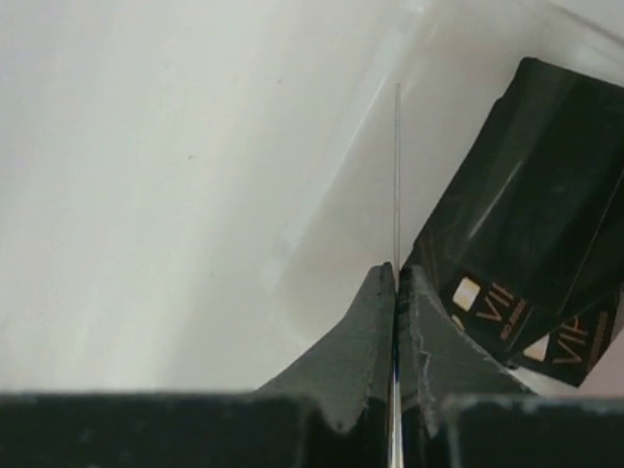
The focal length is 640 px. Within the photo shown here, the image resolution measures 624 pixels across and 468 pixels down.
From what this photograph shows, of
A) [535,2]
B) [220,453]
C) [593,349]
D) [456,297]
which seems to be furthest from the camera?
[456,297]

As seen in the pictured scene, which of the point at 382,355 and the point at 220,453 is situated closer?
the point at 220,453

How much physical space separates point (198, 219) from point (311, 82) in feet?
0.35

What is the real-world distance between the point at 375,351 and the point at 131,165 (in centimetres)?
35.2

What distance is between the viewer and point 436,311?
110 mm

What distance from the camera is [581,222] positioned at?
0.727 ft

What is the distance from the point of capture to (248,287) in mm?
351

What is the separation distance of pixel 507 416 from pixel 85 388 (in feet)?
1.49

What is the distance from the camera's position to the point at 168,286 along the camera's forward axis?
39.4 centimetres

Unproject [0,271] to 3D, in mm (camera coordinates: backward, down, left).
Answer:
(-526, 27, 233)

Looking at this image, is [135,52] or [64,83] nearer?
[135,52]

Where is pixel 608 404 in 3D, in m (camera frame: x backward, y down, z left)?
(-0.033, 0.009, -0.016)

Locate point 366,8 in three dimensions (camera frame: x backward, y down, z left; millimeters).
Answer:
(-300, -107, -26)

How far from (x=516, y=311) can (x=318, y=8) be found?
0.18m

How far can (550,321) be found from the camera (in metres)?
0.23

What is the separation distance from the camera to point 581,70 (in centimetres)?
22.3

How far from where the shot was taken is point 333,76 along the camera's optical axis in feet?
1.03

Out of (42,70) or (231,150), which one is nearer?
(231,150)

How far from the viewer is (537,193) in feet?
0.76

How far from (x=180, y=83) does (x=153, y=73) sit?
27 millimetres

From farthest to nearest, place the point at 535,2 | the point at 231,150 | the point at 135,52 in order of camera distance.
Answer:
1. the point at 135,52
2. the point at 231,150
3. the point at 535,2

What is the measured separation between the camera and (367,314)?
0.11 meters

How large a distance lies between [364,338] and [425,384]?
0.065 ft
